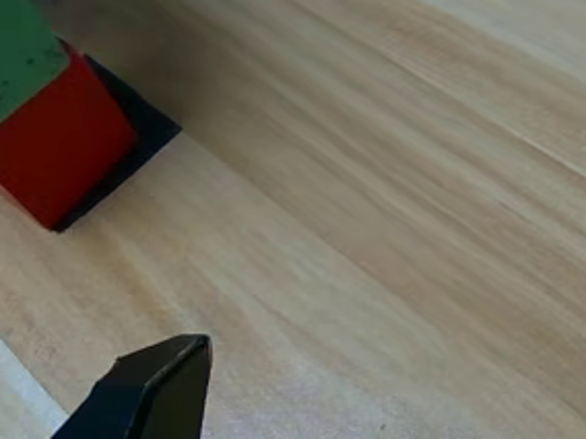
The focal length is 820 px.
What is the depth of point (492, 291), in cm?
21.0
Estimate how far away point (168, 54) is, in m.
0.272
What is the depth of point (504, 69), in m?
0.242
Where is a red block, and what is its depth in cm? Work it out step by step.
Location: (60, 143)
Edges: (6, 191), (105, 88)
Size in pixels = sqrt((105 - 6)^2 + (191 - 88)^2) = 143 px
Physical size ≈ 4.0 cm
Distance from the camera = focal length * physical size / size in pixels = 820 * 4.0 / 143 = 22.9 cm
